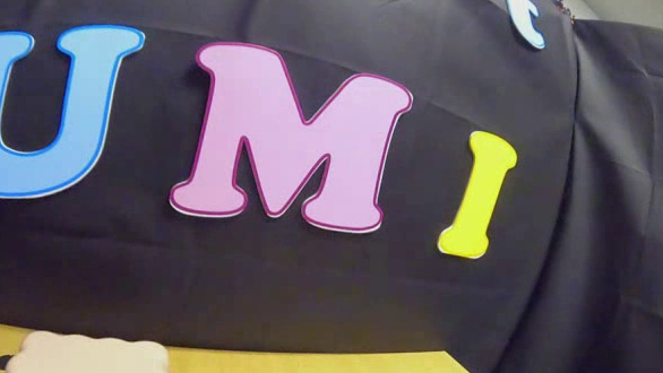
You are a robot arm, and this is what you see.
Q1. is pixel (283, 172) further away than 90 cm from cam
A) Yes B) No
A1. B)

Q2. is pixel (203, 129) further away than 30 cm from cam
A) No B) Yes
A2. B)

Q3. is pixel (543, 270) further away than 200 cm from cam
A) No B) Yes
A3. A)

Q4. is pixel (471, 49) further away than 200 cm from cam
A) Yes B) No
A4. B)

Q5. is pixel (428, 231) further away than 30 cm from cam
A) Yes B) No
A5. A)

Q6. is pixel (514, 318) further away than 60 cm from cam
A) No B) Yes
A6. B)

